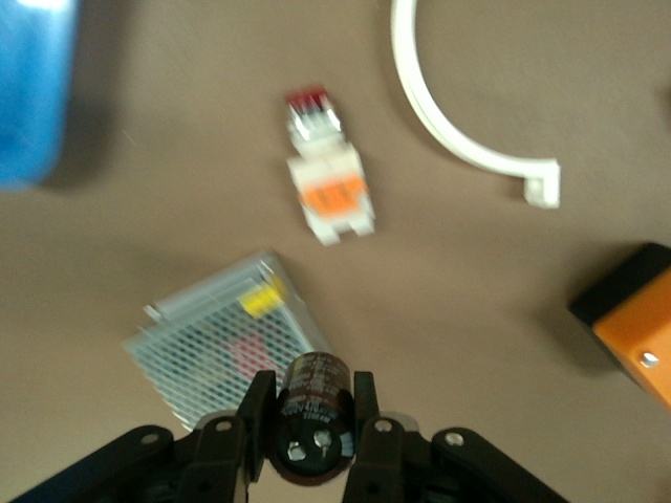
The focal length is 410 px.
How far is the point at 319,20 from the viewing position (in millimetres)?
220

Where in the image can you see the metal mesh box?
(215, 341)

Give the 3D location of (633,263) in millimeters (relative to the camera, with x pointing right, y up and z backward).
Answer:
(189, -5, -258)

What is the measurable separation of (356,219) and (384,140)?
0.170 feet

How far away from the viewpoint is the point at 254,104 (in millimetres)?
232

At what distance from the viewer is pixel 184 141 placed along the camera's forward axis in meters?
0.237

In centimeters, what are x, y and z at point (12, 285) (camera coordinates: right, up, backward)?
(-21.3, -1.9, -26.3)

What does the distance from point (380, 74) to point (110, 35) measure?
0.148 metres

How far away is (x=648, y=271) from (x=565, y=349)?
7.6 centimetres

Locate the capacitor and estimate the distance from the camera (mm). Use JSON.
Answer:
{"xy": [312, 403], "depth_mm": 132}

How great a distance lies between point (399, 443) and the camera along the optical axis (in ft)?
0.359

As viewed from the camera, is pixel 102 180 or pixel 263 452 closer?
pixel 263 452

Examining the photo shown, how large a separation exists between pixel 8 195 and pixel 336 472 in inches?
9.93

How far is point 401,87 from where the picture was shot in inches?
9.08

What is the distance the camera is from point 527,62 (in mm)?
228

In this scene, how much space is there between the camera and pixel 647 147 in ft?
0.799

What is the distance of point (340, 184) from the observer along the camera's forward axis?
0.217 m

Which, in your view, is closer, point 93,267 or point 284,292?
point 284,292

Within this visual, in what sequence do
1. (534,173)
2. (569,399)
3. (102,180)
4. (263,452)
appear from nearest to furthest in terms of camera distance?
(263,452) → (534,173) → (102,180) → (569,399)
